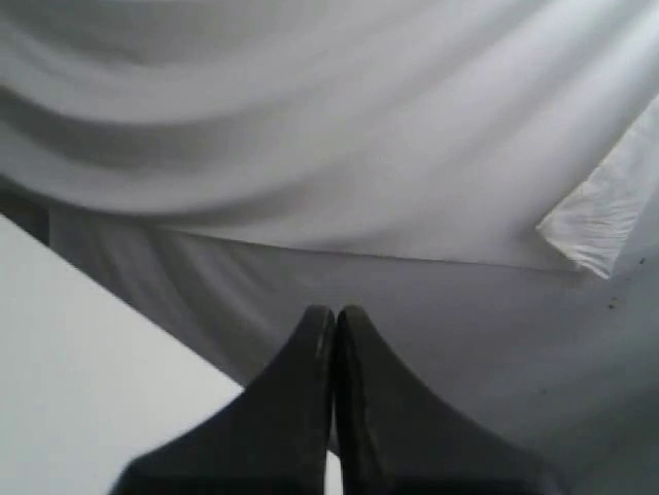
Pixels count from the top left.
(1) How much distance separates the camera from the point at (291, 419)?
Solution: Approx. 68 mm
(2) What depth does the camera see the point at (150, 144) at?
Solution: Approx. 1301 mm
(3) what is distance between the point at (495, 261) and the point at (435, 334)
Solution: Approx. 243 mm
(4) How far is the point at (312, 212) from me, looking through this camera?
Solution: Approx. 1188 mm
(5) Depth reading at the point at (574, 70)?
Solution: Approx. 865 mm
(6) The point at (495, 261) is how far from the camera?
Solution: Approx. 1040 mm
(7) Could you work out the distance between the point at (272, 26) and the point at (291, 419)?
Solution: Approx. 1089 mm
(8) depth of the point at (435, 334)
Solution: Approx. 1175 mm
